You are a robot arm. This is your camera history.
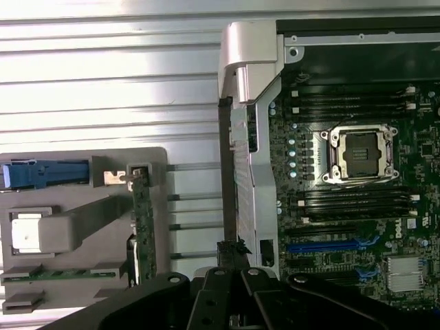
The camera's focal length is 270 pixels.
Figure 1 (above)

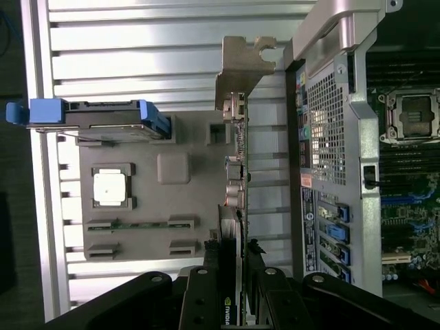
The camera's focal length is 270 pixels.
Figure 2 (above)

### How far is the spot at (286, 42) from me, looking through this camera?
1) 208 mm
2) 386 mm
2

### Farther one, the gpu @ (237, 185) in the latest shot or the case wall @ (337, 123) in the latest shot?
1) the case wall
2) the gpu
1

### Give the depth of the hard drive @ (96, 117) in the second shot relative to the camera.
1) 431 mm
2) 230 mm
2

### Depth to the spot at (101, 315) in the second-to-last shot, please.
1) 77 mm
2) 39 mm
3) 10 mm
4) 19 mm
1

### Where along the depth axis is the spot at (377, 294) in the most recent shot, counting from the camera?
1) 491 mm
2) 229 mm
2

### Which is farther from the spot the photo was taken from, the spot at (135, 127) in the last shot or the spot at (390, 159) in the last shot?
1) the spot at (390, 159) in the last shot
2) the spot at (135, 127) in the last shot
1

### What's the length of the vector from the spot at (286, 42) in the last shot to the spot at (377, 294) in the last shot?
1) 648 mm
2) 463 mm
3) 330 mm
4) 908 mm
3

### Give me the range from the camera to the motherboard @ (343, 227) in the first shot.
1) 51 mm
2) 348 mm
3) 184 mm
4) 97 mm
2

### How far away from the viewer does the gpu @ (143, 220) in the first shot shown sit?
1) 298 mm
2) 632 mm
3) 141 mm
1

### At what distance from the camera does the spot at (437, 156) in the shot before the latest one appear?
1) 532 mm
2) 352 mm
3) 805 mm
2

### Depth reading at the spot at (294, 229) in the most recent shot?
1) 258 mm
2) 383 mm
2

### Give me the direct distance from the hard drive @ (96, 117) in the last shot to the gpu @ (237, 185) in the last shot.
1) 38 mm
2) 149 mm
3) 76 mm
2

